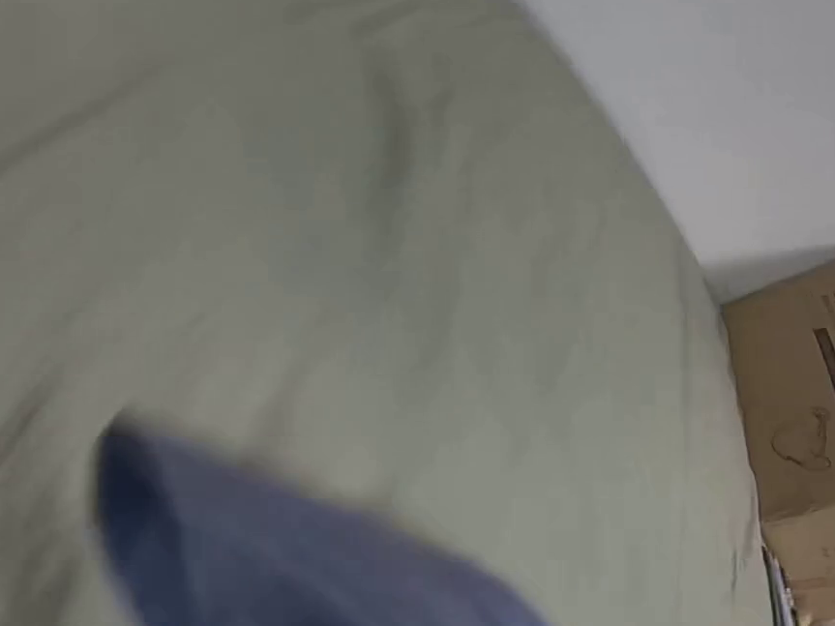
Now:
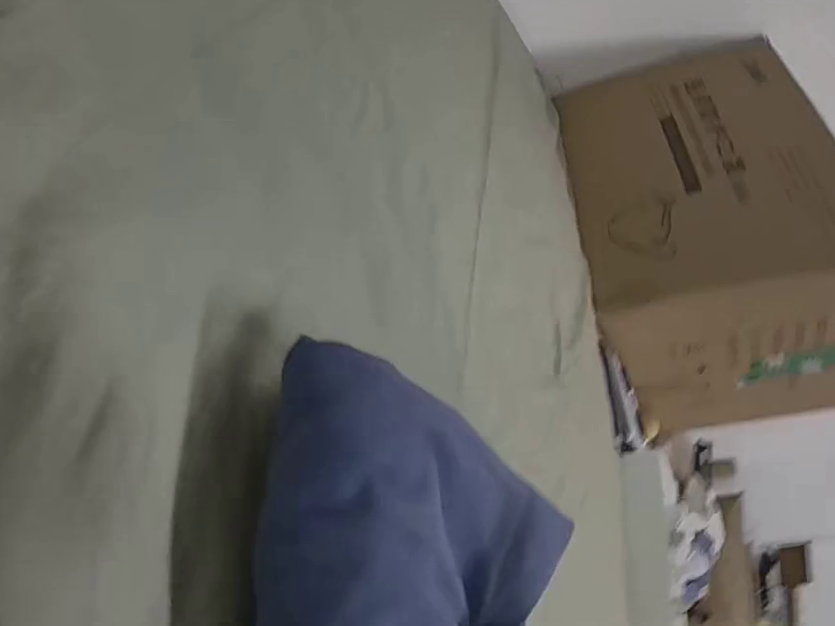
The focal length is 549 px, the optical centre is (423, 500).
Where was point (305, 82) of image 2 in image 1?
[582, 405]
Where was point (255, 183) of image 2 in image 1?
[567, 503]
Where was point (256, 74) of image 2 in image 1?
[559, 411]
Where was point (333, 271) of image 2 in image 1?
[605, 557]
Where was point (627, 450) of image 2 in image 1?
out of view
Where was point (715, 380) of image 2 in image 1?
out of view
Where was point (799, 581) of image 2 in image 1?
out of view
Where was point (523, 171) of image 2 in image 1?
[707, 411]
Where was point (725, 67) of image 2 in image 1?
out of view
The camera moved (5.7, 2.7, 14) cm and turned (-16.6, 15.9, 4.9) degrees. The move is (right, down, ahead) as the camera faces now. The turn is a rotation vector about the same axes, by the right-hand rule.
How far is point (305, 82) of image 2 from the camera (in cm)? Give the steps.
In image 1: (582, 405)
Lens distortion: too large to triangulate
Estimated depth ≈ 21.8 cm
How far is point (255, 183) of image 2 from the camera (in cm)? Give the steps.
In image 1: (567, 503)
Lens distortion: too large to triangulate
Estimated depth ≈ 18.7 cm
